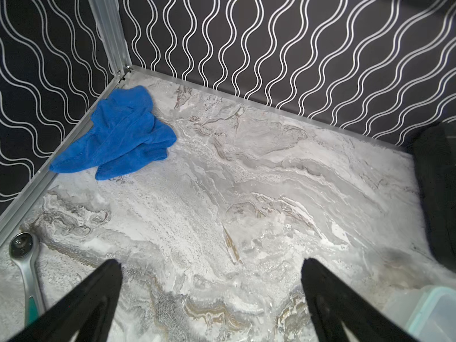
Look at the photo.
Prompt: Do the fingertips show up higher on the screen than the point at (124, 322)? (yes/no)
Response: yes

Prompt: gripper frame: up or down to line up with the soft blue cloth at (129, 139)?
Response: down

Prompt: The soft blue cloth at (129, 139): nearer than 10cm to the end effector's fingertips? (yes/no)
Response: no

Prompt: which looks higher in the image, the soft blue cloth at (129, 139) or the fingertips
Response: the soft blue cloth at (129, 139)

